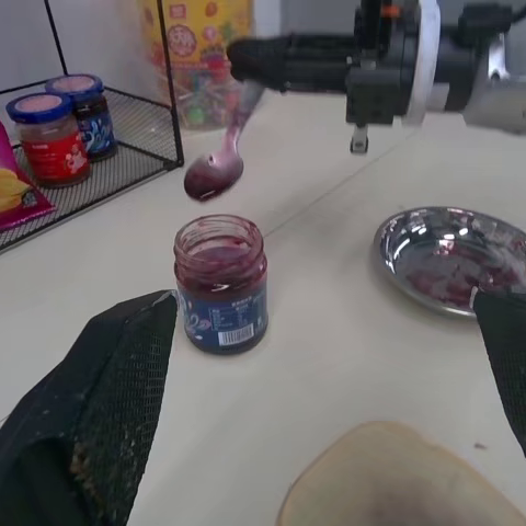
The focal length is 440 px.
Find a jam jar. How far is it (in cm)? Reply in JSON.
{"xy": [219, 249], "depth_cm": 26.3}
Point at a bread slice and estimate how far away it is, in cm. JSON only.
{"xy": [380, 477], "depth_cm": 22.5}
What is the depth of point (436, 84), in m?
0.241
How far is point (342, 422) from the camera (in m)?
0.258
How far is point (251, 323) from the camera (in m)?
0.282
